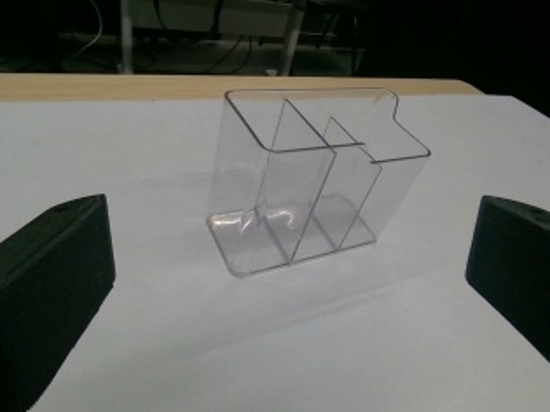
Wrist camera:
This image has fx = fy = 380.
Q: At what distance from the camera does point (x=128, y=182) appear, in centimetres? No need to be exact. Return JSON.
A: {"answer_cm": 29}
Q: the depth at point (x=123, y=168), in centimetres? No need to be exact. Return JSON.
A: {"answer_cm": 30}
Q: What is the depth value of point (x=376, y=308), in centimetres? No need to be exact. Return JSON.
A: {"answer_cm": 25}
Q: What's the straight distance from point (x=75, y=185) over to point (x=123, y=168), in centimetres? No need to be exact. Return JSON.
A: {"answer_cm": 4}
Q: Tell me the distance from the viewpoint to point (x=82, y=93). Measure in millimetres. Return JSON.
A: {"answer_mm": 397}
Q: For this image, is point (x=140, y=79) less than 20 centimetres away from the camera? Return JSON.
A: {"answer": false}
